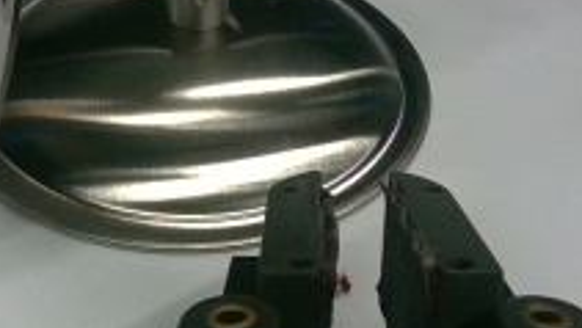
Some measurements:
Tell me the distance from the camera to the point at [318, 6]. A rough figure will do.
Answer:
20 cm.
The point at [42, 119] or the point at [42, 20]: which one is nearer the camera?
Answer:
The point at [42, 119].
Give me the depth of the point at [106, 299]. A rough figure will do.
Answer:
13 cm.
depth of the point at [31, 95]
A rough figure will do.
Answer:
16 cm.
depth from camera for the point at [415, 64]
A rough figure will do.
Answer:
20 cm.
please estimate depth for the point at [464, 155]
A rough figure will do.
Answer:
17 cm.
